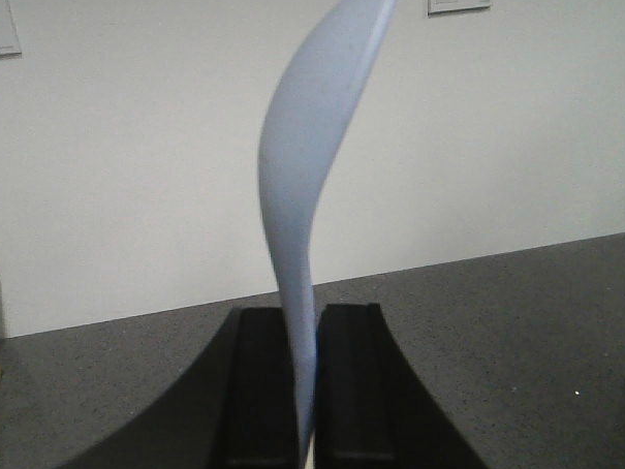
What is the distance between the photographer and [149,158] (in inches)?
25.22

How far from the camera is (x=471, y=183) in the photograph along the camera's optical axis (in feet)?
2.46

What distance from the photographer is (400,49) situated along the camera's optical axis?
65.5 cm

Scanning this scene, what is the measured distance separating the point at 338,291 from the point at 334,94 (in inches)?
26.01

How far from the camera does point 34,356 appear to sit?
643mm

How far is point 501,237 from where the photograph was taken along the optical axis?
794mm

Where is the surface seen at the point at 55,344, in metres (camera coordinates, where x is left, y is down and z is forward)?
(0.330, 0.141, 0.665)

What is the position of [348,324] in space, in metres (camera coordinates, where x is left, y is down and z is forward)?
(-0.007, 0.018, 0.106)

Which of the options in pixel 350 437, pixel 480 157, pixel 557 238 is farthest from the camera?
pixel 557 238

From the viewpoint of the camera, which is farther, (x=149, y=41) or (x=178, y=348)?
(x=178, y=348)

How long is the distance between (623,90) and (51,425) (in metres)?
0.85

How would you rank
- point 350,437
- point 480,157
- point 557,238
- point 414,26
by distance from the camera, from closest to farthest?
point 350,437 < point 414,26 < point 480,157 < point 557,238

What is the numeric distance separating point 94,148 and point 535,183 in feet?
2.02

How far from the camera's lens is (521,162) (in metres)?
0.75

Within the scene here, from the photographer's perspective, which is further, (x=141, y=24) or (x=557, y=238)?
(x=557, y=238)

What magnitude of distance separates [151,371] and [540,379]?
42.6cm

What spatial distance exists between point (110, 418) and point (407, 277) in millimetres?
430

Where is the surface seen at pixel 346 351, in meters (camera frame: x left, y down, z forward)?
(-0.006, 0.022, 0.099)

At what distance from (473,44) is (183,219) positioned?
1.469 feet

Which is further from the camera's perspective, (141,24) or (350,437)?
(141,24)

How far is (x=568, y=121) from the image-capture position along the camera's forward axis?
0.74m

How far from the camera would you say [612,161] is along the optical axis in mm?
783

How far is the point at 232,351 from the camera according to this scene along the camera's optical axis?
0.10 meters
